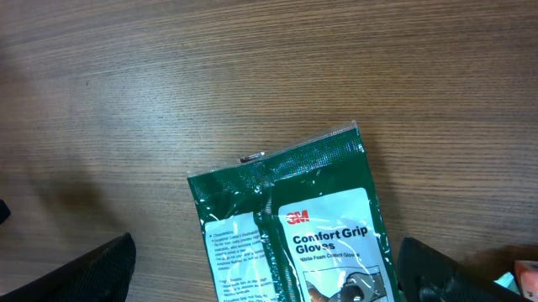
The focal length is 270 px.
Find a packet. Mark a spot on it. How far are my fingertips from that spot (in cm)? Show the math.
Where the fingertips would meet: pixel (265, 250), depth ≈ 9.5 cm
Packet: pixel (296, 240), depth ≈ 18.5 cm
Forward = object depth − fingertip depth = 18.5 − 9.5 = 9.0 cm
Right of the fingertips ≈ 2.1 cm
Down from the fingertips ≈ 2.6 cm
Straight-line distance = √(forward² + right² + down²) = √(9.0² + 2.1² + 2.6²) = 9.6 cm
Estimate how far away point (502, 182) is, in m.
0.180
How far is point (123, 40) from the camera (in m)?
0.258
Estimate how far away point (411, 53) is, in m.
0.198
